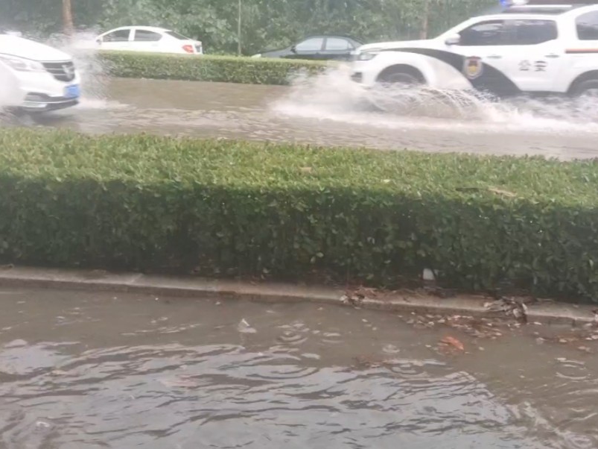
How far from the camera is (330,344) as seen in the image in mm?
4570

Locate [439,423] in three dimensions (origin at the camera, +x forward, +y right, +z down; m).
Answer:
(3.79, 0.68, 0.96)

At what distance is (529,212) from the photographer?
4953 mm

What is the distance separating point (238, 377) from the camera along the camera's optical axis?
4148 millimetres

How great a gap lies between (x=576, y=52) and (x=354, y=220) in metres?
9.61

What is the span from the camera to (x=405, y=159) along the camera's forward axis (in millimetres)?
6296

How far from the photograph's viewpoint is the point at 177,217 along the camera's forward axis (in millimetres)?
5187

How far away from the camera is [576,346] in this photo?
15.3ft

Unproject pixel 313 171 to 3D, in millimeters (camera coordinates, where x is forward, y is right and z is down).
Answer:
(5561, 106, -374)

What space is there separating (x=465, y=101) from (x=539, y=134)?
5.25 feet

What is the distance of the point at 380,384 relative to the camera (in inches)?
163

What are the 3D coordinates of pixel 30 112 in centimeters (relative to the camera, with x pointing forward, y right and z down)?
(1094, -378, -158)

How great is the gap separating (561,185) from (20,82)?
7.75 m

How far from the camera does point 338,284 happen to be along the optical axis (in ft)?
17.3

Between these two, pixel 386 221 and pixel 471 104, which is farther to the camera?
pixel 471 104

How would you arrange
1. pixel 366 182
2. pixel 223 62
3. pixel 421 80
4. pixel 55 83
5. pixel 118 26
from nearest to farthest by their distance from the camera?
pixel 366 182
pixel 55 83
pixel 421 80
pixel 223 62
pixel 118 26

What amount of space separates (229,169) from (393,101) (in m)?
8.60

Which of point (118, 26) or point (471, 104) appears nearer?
point (471, 104)

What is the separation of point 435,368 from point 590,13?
430 inches

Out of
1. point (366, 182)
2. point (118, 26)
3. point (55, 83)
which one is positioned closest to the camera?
point (366, 182)

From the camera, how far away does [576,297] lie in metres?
5.11

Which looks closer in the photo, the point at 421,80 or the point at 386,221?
the point at 386,221

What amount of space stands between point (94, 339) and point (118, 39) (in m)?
21.0
